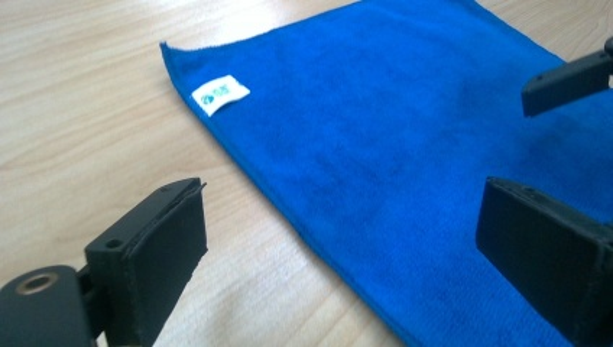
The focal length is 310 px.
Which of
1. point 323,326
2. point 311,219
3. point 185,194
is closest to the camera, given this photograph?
point 185,194

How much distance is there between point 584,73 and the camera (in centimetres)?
16.1

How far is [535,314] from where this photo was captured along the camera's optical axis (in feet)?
0.50

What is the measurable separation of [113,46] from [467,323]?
0.28 m

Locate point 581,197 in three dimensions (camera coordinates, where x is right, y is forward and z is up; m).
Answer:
(0.176, 0.199, -0.015)

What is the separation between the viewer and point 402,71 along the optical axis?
24.5 cm

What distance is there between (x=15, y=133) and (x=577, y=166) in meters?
0.35

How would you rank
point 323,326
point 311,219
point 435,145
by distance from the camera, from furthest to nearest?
point 435,145
point 311,219
point 323,326

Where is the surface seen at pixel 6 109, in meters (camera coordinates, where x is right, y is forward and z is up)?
(-0.174, 0.181, 0.037)

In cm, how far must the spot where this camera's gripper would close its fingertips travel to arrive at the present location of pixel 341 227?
5.7

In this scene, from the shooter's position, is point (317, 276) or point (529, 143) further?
point (529, 143)

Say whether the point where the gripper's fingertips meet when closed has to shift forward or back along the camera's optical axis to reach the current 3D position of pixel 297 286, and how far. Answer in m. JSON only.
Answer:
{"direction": "forward", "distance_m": 0.035}

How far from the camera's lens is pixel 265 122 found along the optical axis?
0.20 m

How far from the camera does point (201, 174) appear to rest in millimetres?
175

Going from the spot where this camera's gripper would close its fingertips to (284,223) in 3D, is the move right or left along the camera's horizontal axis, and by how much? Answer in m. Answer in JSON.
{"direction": "left", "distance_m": 0.022}

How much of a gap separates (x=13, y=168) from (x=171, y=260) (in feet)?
0.49

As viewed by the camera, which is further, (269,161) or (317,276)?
(269,161)

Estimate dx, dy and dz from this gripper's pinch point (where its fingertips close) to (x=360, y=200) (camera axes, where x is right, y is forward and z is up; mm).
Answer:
(20, 62, -7)

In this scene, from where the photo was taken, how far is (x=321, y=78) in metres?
0.23

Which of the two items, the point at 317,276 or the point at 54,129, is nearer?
the point at 317,276

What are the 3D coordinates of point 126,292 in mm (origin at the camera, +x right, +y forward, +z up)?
(-36, 61, -24)

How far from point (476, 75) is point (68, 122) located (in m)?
0.29

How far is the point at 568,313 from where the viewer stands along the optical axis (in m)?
0.07

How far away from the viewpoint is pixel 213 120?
193 millimetres

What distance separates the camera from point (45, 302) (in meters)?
0.05

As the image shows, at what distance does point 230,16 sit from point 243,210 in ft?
0.58

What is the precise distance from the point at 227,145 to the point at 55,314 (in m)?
0.14
